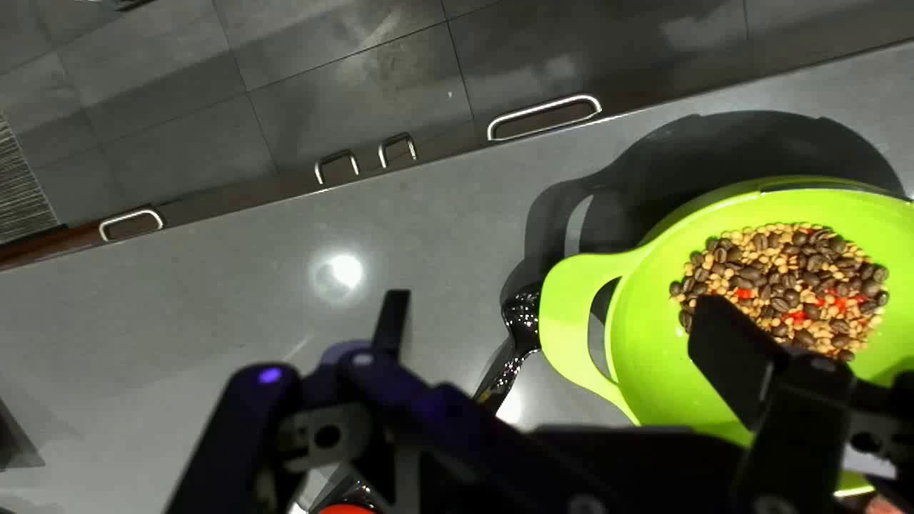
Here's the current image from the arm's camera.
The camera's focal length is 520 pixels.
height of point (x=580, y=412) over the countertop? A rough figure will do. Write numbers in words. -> Zero inches.
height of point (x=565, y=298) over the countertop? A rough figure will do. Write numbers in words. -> Three inches.
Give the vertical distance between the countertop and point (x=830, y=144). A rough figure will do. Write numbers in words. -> Zero inches.
